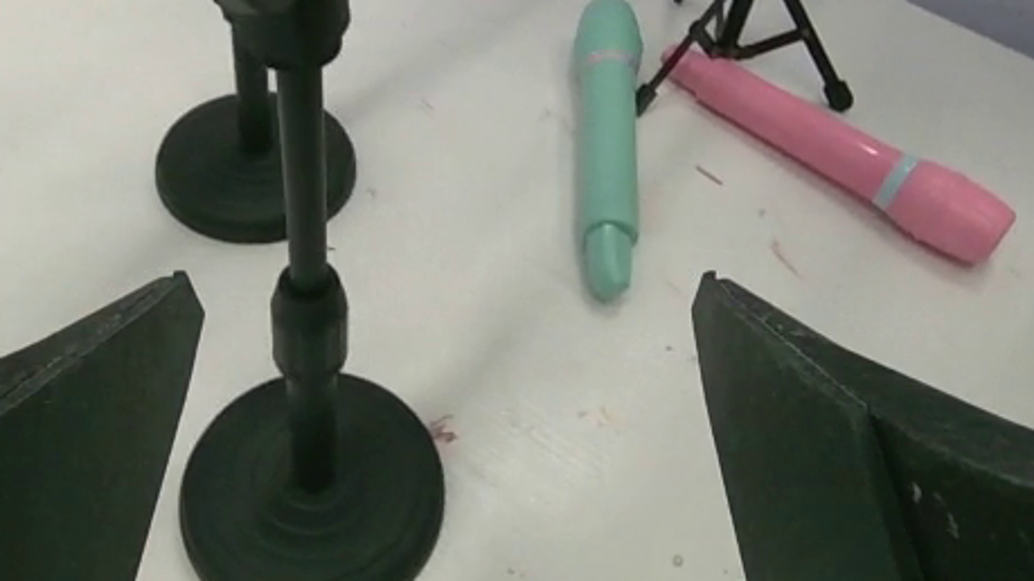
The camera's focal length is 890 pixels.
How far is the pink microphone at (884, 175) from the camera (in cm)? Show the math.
Real span ≈ 22.0 cm
Opposite edges: (681, 59), (999, 241)
Span in the image = √((999 − 681)² + (241 − 59)²) = 366 px
Depth = focal length × real span / span in the image = 890 × 22.0 / 366 = 53.5 cm
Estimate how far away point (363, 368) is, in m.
0.42
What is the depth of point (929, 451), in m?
0.08
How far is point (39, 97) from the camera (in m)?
0.52
